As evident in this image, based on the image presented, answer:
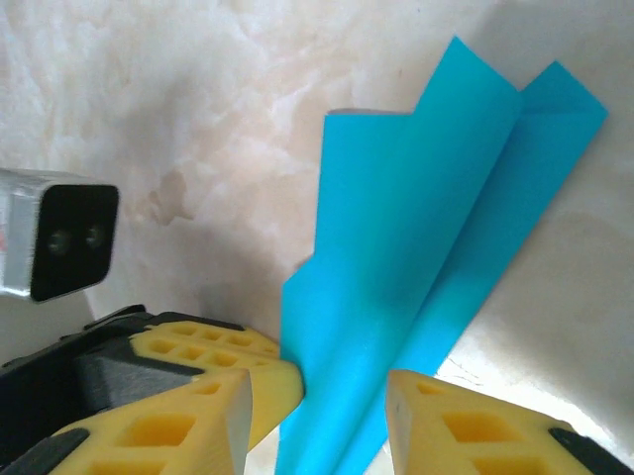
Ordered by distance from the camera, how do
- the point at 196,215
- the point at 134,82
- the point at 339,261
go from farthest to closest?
the point at 134,82 → the point at 196,215 → the point at 339,261

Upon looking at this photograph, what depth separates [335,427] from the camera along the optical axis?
0.13 metres

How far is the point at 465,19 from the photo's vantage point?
3.90 inches

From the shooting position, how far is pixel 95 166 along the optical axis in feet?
0.88

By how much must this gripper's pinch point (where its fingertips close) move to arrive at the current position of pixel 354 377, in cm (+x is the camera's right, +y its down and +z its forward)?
(1.1, 0.8, 3.2)

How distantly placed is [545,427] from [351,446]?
86 mm

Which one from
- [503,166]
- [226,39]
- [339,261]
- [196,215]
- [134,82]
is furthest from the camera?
[134,82]

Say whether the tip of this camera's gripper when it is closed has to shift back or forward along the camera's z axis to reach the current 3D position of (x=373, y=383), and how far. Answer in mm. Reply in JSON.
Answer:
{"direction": "forward", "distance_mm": 30}

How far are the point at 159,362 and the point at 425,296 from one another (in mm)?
89

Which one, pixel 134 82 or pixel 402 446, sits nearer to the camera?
pixel 402 446

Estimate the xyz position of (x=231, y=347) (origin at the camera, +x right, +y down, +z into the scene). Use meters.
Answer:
(-0.033, 0.041, 0.150)

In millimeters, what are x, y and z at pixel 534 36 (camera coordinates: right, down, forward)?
(51, -48, 90)

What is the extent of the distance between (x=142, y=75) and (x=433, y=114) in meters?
0.18

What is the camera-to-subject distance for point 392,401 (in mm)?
87

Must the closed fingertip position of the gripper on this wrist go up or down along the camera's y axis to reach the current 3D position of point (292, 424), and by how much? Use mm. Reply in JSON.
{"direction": "down", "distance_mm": 35}

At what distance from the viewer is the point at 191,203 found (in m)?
0.19

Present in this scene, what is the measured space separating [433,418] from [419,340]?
4.8 cm

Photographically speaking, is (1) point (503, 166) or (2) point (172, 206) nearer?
(1) point (503, 166)

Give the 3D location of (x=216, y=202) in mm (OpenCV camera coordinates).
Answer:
(-47, -18, 180)

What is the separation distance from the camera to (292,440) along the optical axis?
150mm

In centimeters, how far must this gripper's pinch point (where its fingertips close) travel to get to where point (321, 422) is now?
5.1

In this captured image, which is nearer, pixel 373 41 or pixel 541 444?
pixel 541 444

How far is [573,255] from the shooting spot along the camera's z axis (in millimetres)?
91

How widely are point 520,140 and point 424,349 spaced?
0.06m

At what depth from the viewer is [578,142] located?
85 millimetres

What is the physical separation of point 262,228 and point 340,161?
49 millimetres

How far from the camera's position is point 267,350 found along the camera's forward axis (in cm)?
15.5
